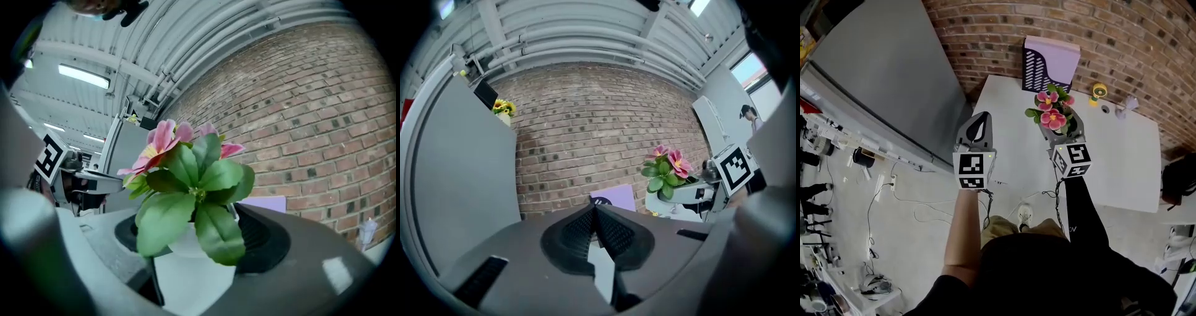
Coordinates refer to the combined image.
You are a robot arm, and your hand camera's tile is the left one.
how much further is the surface at (x=148, y=127) than the surface at (x=275, y=162) from the cam
Reply in plain English. Answer: The distance from the camera to the surface at (x=148, y=127) exceeds that to the surface at (x=275, y=162) by 26.9 cm.
what depth is the surface at (x=119, y=195) at
Reply in plain English. Answer: The z-distance from the camera to the surface at (x=119, y=195) is 41.7 cm.
Depth reading at the surface at (x=278, y=184)? Reply in plain English. Answer: In this image, the depth of the surface at (x=278, y=184) is roughly 32.6 cm.
What's farther from the viewpoint: the surface at (x=235, y=114) or the surface at (x=133, y=120)? Reply in plain English. Answer: Comparing how far the surface at (x=235, y=114) and the surface at (x=133, y=120) are from the camera, the farther is the surface at (x=133, y=120).
Tell me the distance between the surface at (x=119, y=195) and the surface at (x=278, y=184). Reply in plain English. Answer: A string stretched from the surface at (x=119, y=195) to the surface at (x=278, y=184) would measure 80.4 cm.
Not the pixel distance, the real one: how far is the surface at (x=232, y=123) from the surface at (x=235, y=114)? Reply in plain English. Answer: Straight-line distance, the surface at (x=232, y=123) to the surface at (x=235, y=114): 6.7 cm.
